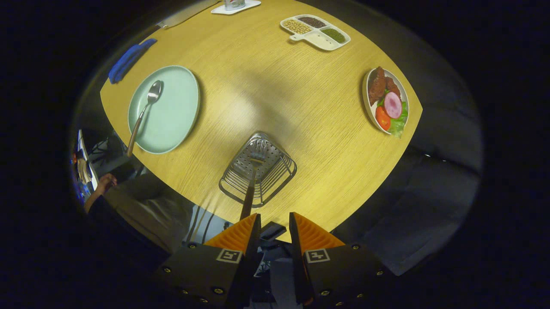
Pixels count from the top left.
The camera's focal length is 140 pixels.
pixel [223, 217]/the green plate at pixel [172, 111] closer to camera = green plate at pixel [172, 111]
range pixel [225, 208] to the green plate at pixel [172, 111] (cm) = 28.4
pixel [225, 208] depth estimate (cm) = 30.9
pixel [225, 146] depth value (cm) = 26.4
